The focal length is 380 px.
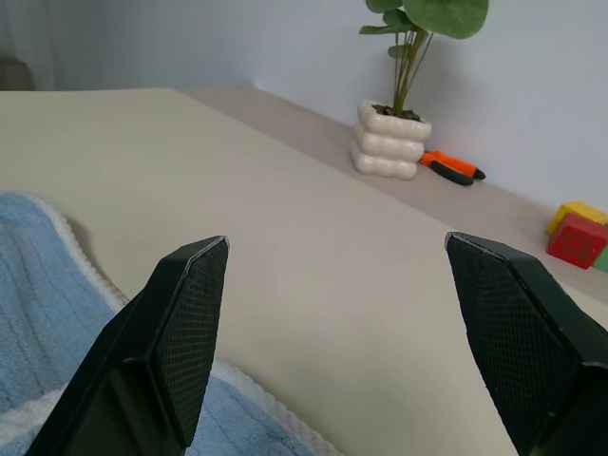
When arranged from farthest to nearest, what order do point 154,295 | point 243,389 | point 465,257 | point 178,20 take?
point 178,20, point 243,389, point 465,257, point 154,295

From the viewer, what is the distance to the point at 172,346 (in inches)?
2.51

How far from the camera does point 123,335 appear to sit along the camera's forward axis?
60mm

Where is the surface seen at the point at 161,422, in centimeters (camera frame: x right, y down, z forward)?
(-2.4, 3.3, 6.4)

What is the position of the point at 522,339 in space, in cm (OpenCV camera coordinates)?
(4.0, 2.0, 6.8)

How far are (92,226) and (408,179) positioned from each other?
382mm

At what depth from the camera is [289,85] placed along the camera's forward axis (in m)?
0.741

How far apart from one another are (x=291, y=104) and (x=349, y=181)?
347 mm

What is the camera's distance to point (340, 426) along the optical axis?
0.180 meters

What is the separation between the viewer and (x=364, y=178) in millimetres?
485

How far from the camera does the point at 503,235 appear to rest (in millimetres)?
412

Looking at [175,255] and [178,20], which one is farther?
[178,20]

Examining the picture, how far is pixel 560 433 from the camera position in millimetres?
61

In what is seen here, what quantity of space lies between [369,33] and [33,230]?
1.314 ft

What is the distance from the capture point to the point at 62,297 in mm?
212

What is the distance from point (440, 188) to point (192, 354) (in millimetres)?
483

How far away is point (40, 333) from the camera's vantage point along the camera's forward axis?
0.186 meters

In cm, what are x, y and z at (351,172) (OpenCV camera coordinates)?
(6.8, -7.4, 49.3)

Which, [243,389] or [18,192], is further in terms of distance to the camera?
[18,192]

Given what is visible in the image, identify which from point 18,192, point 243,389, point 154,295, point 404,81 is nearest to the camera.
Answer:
point 154,295

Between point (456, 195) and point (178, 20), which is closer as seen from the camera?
point (456, 195)

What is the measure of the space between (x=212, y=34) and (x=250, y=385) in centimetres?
81.9

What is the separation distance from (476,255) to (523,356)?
25 mm
